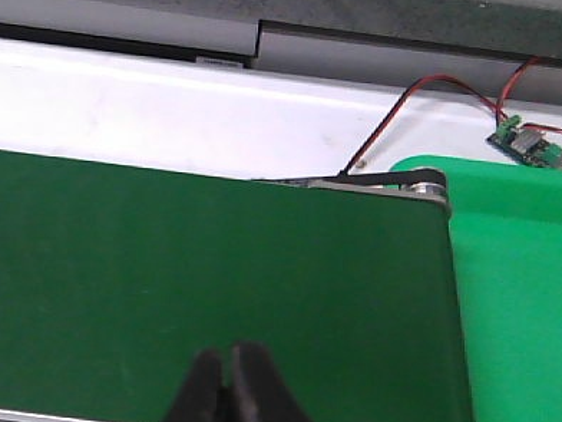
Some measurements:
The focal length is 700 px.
**Which of pixel [417, 401] or pixel [452, 89] is the shorter distance from the camera?**
pixel [417, 401]

**Which is farther from the spot the photo was taken from, pixel [460, 342] or pixel [230, 373]?**
pixel [460, 342]

**Find the distance between pixel [372, 338] and the camera. Give it in meters. Digits only.**
0.335

**Camera-to-pixel [139, 250] range (meters)? Digits only.**
0.348

**Using depth, how far is pixel [372, 338] from pixel [460, 342] (meters)? Digits only.**
0.043

**Depth estimate for pixel [197, 300], please. Give it in meters. Digits only.**
0.334

**What's the length of the vector from pixel [417, 401] to pixel [139, 250] (meters)? Digits only.**
0.148

**Any idea how far pixel [230, 373] is from pixel [452, 89] (meters)? Digits only.**
0.501

